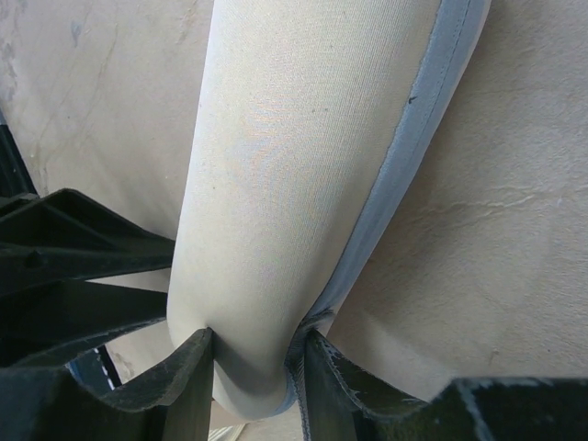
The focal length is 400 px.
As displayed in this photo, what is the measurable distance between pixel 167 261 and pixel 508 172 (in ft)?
0.53

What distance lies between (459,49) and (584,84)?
0.04 meters

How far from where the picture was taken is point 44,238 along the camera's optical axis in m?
0.19

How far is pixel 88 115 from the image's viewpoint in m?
0.29

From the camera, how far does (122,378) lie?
0.32 meters

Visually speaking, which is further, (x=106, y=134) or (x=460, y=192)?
(x=106, y=134)

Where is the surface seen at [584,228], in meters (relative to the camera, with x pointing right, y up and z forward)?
(0.081, -0.002, 0.116)

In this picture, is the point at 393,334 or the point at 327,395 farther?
the point at 393,334

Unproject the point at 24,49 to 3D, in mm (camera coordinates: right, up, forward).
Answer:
(-250, 159, 352)

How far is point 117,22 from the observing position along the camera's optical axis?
0.815ft

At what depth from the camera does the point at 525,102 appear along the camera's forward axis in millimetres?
120

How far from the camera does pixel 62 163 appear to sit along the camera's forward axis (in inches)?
13.16

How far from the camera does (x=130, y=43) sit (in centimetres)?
24.3

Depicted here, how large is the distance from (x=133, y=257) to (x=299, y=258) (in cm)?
11.7

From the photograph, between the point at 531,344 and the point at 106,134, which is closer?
the point at 531,344

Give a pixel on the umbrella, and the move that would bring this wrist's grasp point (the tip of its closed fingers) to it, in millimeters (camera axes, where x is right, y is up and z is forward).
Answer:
(303, 138), offset (14, 59, -42)

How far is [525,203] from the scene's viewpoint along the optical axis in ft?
0.41

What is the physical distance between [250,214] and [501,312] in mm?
87
